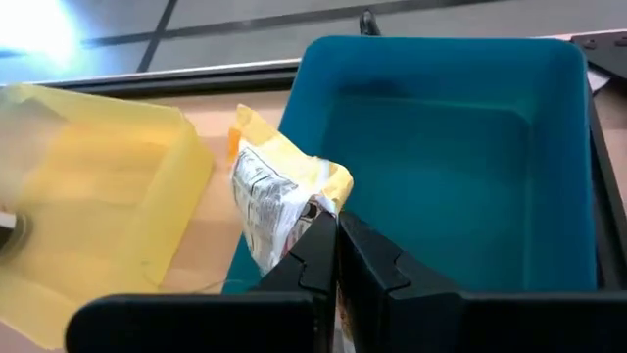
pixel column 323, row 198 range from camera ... 0.108 metres
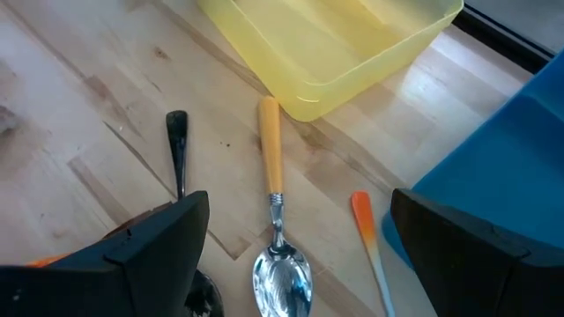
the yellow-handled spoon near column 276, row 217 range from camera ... 0.223 metres
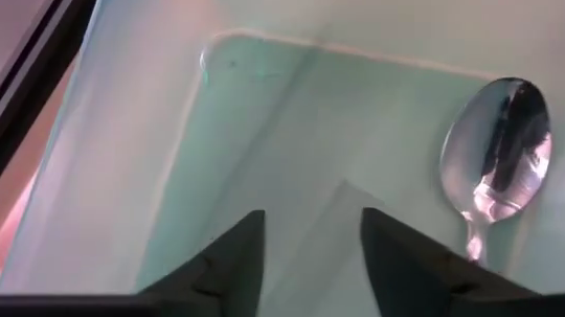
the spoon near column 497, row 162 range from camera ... 0.135 metres
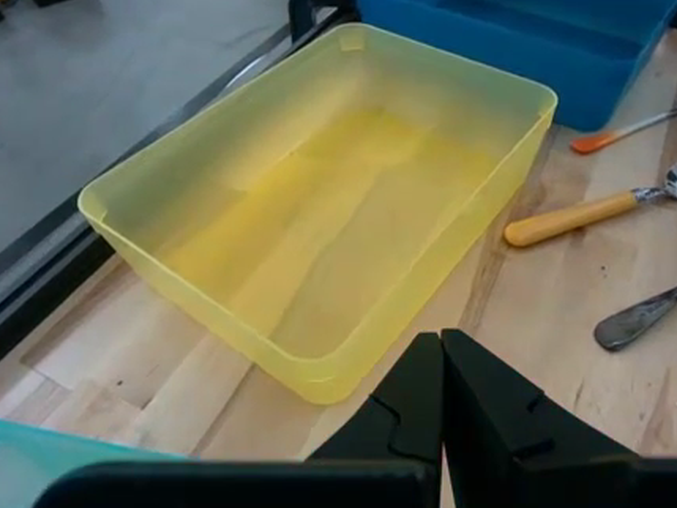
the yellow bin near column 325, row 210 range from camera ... 0.371 metres
